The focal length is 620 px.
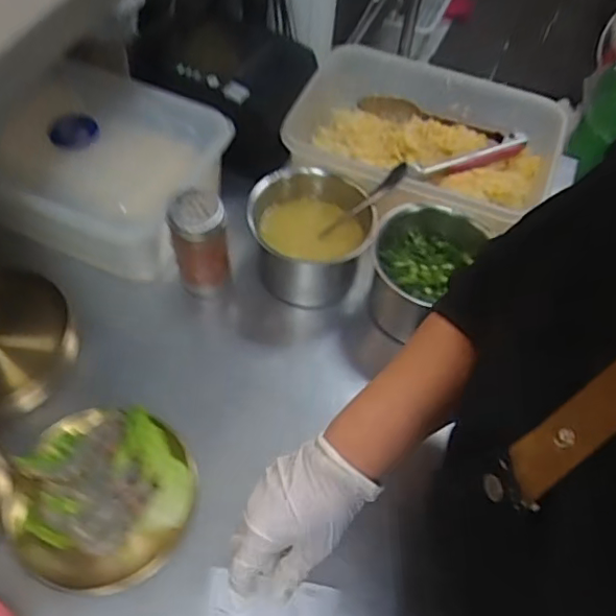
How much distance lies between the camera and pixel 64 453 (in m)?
0.593

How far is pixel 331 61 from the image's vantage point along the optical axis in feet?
2.510

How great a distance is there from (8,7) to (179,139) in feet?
2.423

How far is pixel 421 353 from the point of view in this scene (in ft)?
1.537

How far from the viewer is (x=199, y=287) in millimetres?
694

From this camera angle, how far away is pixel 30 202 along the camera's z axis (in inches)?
25.32

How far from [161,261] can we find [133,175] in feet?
0.334

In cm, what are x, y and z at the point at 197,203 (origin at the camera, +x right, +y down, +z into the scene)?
(-11.2, -10.7, 62.8)

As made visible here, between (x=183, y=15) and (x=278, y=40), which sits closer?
(x=278, y=40)

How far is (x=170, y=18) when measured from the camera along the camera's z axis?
0.889 m

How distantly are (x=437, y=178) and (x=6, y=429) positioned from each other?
53.8cm

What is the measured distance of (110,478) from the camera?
57.1 centimetres

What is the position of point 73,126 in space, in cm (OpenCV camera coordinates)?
(-26.8, -20.7, 70.5)

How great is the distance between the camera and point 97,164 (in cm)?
68.6

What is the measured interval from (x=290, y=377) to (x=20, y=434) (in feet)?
0.924

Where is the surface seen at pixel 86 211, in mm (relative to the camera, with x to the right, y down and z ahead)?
(-231, -100, 640)

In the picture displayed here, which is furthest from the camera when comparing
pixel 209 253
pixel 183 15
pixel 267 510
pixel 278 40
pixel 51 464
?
pixel 183 15

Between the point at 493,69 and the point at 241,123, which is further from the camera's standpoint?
the point at 493,69

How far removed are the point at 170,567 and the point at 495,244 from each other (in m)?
0.390

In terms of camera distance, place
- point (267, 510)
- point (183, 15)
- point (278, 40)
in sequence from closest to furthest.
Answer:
point (267, 510), point (278, 40), point (183, 15)

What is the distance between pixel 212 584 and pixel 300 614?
79mm

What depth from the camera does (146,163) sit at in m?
0.714

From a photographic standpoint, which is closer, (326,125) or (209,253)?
(209,253)
